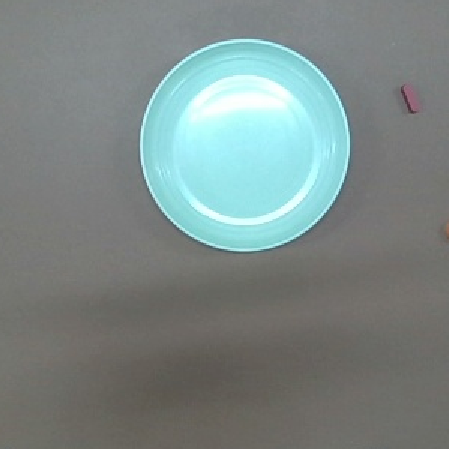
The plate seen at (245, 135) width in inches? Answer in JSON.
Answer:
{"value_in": 7.7}
